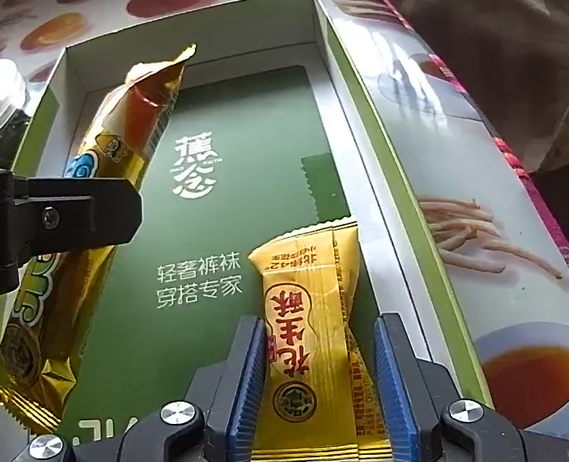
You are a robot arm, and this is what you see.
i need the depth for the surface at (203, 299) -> approximately 152 mm
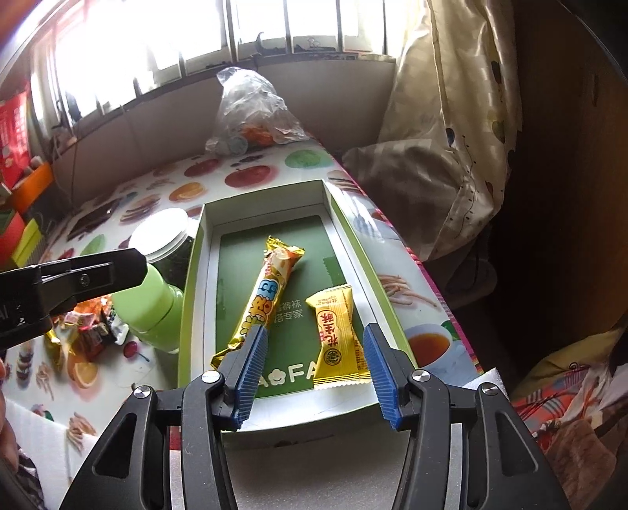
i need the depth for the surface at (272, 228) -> approximately 271 mm
